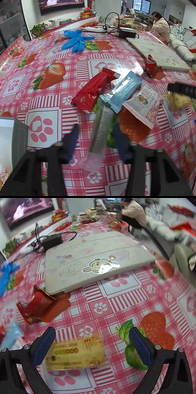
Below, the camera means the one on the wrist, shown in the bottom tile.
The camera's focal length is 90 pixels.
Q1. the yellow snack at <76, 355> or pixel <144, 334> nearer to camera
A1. The yellow snack at <76, 355>.

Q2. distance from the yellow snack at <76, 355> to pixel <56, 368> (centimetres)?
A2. Approximately 3.3 cm.

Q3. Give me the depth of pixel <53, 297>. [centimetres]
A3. Approximately 13.9 cm.

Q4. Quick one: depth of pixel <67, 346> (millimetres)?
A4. Approximately 92 mm.

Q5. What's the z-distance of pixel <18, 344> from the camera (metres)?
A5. Approximately 0.087 m.

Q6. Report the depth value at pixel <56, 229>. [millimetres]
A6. Approximately 1934 mm.

